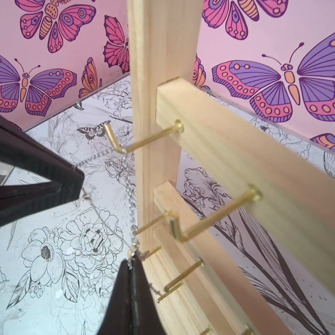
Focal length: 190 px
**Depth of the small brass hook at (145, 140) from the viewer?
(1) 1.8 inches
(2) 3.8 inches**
2

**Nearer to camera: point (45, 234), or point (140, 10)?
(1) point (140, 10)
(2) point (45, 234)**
1

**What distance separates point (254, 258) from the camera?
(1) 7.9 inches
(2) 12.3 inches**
2

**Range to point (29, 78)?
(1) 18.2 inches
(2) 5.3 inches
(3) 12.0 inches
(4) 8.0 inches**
1

